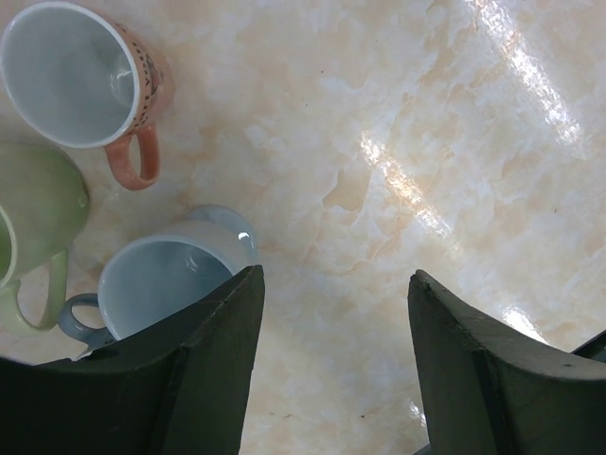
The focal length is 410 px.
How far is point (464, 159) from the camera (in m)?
0.31
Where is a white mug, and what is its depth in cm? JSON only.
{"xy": [173, 264], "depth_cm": 29.5}
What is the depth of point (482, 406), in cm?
7.5
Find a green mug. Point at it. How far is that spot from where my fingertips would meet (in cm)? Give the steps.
Where the fingertips would meet: at (332, 281), depth ≈ 14.9 cm
Green mug: at (6, 194), depth ≈ 22.5 cm
Forward = object depth − fingertip depth = 22.5 − 14.9 = 7.6 cm
Right of the fingertips ≈ -18.2 cm
Down from the fingertips ≈ -3.8 cm
Total distance = √(forward² + right² + down²) = √(7.6² + (-18.2)² + (-3.8)²) = 20.1 cm
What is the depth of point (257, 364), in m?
0.36
